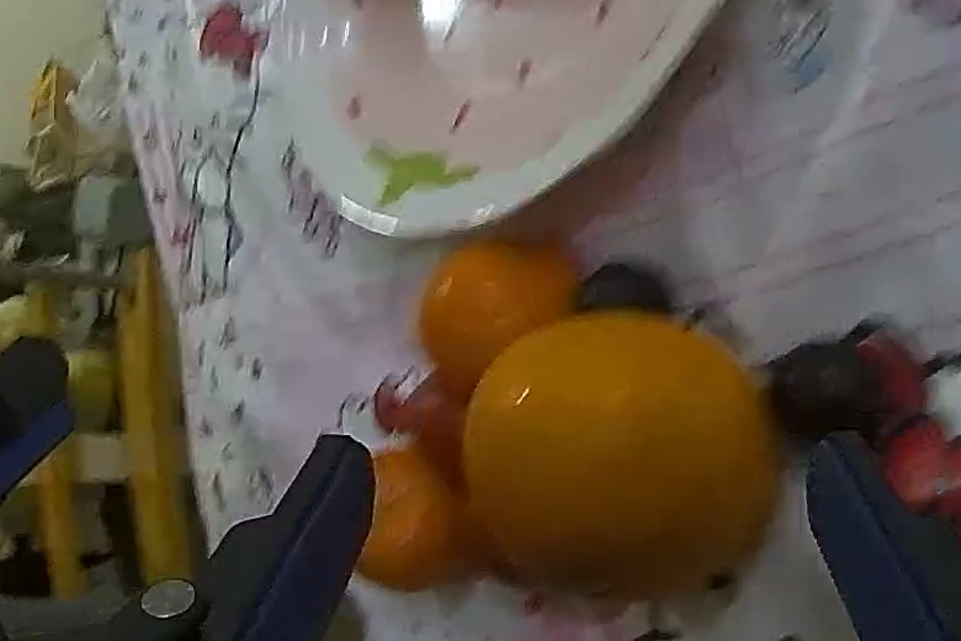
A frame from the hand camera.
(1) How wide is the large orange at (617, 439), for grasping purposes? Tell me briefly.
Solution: Width-wise, the large orange at (617, 439) comes in at 6.3 cm.
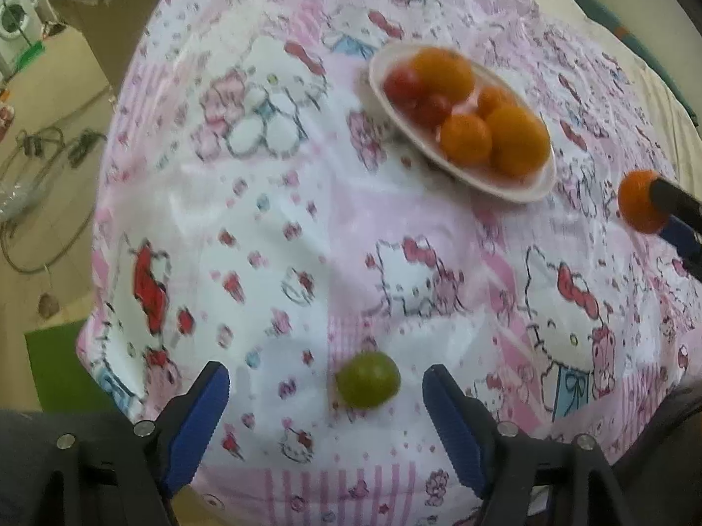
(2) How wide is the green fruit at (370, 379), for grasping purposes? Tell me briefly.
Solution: Width-wise, the green fruit at (370, 379) comes in at 3.1 cm.
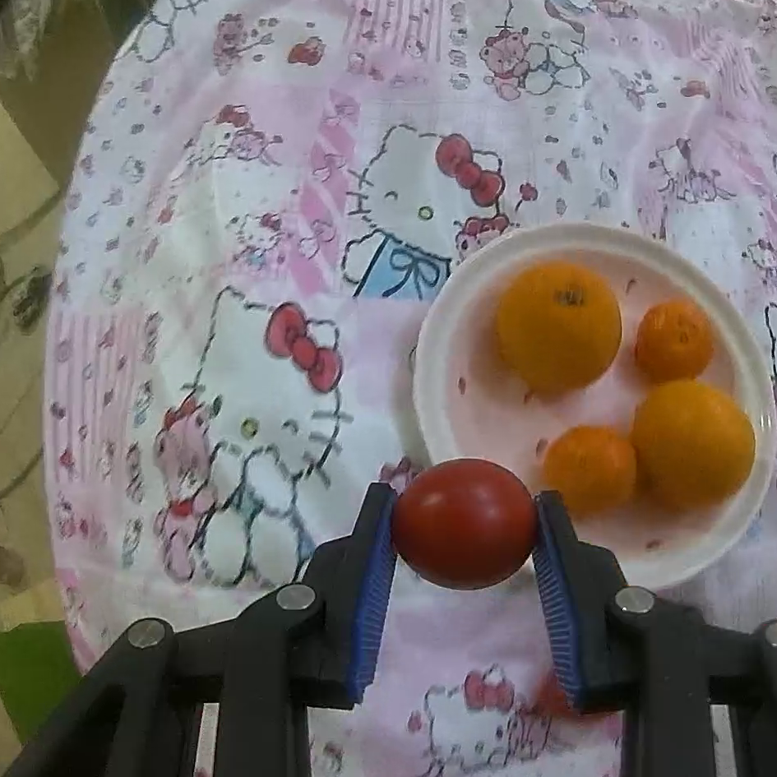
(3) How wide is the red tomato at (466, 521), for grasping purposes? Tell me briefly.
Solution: Width-wise, the red tomato at (466, 521) comes in at 3.1 cm.
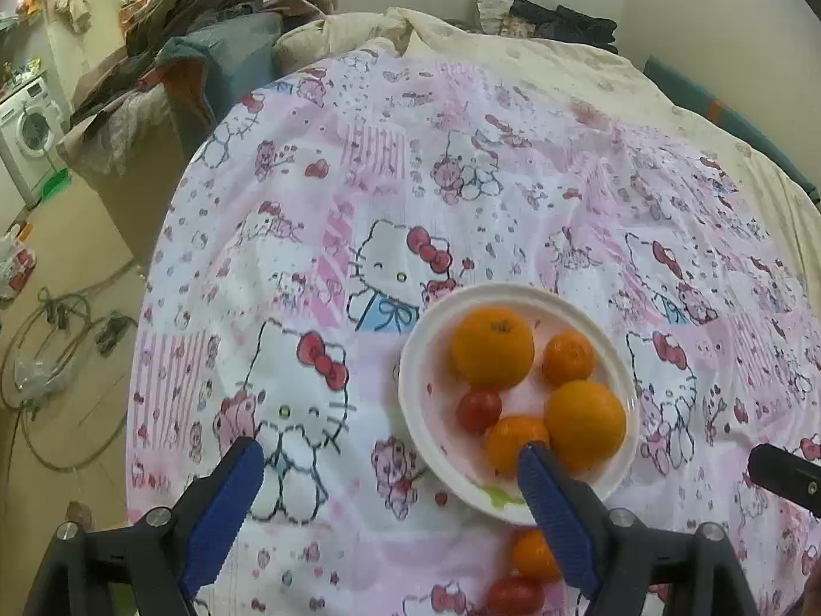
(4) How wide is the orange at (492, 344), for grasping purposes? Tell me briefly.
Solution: Width-wise, the orange at (492, 344) comes in at 6.0 cm.
